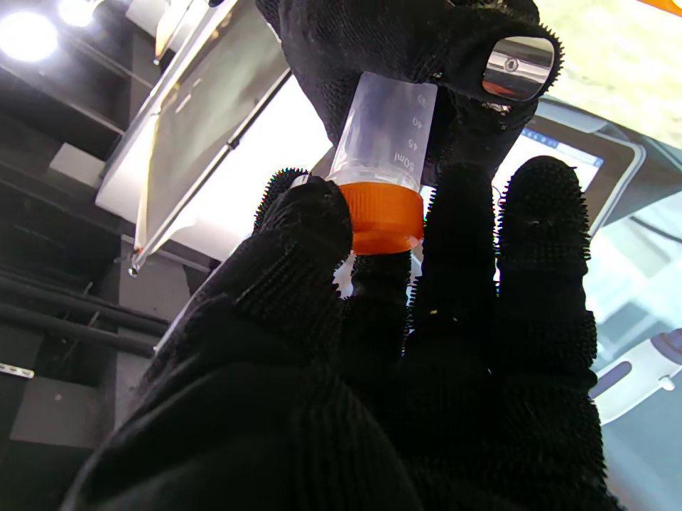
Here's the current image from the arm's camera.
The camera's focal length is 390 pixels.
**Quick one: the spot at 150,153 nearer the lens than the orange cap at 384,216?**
no

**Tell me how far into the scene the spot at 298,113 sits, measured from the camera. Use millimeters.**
1345 millimeters

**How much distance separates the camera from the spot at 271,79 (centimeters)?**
139.6 centimeters

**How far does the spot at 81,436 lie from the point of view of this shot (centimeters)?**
192.9 centimeters

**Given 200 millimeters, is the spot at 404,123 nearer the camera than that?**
yes

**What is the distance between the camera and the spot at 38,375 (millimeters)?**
2078 millimeters

